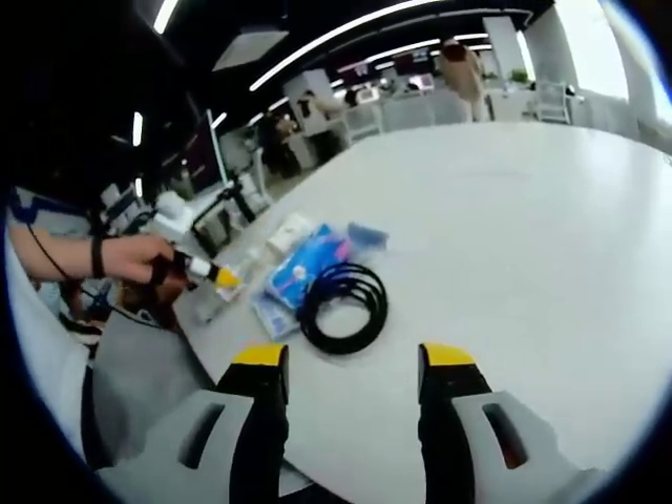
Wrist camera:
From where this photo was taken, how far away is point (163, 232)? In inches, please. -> 10.2 inches.
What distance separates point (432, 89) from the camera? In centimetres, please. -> 253.8 centimetres.
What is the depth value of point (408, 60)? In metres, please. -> 2.373 metres.
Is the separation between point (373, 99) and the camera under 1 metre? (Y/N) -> N.
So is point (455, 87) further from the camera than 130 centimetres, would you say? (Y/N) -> Y.
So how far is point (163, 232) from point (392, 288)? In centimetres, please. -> 34.8 centimetres.
